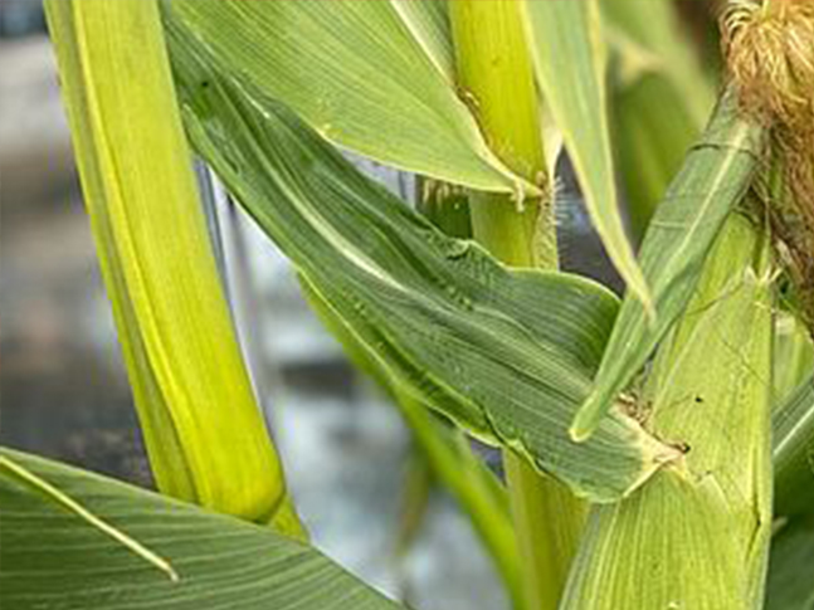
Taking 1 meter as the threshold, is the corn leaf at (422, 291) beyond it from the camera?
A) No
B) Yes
A
